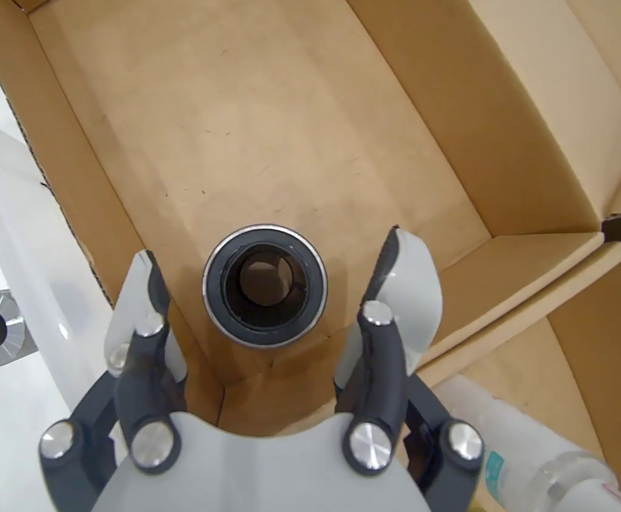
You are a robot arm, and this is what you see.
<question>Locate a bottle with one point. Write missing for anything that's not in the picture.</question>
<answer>[505, 453]</answer>
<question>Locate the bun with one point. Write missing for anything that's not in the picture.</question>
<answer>missing</answer>
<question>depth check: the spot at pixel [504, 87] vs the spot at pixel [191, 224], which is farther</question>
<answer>the spot at pixel [191, 224]</answer>
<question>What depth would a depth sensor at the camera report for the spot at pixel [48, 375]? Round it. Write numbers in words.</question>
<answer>seventeen centimetres</answer>
